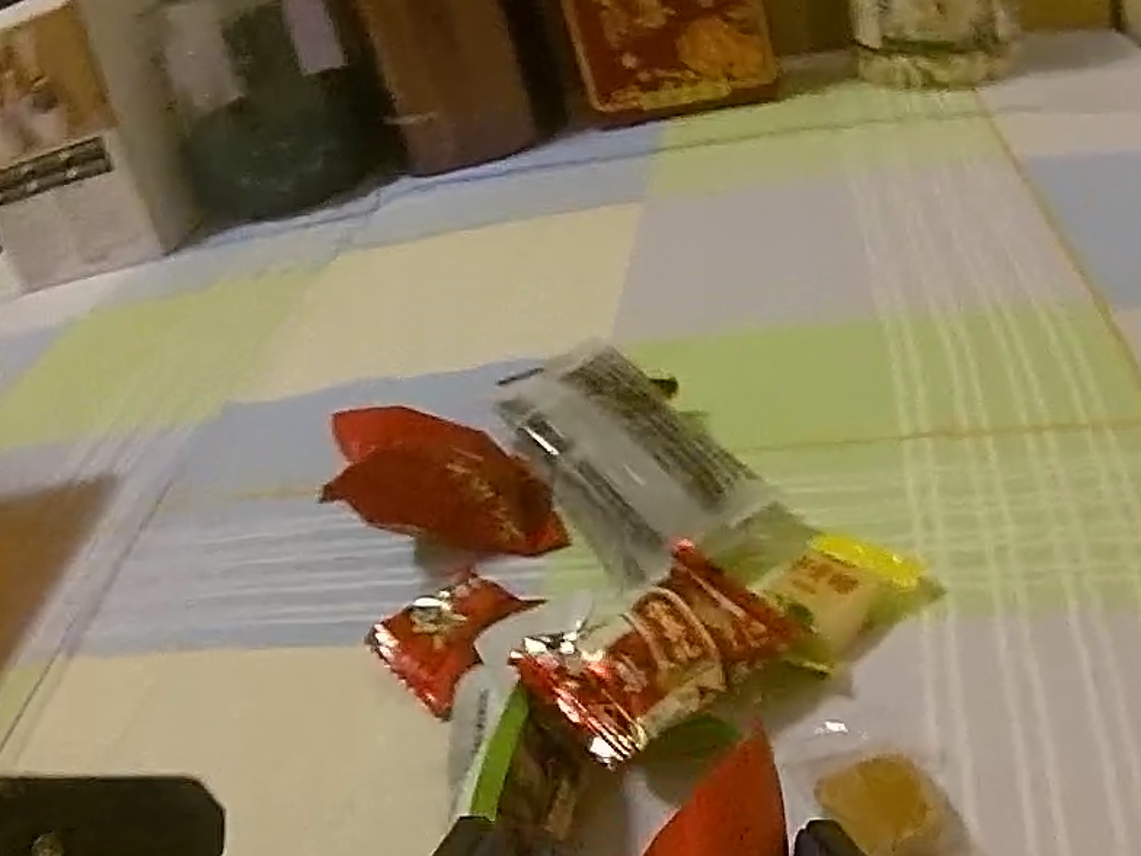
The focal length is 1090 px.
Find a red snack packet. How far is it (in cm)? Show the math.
Pixel: (415, 473)
Endpoints: (433, 537), (464, 426)
Apparent span = √((464 - 433)² + (537 - 426)²) = 115 px
True span ≈ 3.3 cm
Depth = focal length × true span / apparent span = 1090 × 3.3 / 115 = 31.3 cm
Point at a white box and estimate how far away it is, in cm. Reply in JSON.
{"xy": [51, 98], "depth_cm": 54.3}
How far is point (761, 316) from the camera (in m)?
0.380
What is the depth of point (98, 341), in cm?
53.8
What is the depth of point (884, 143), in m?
0.490
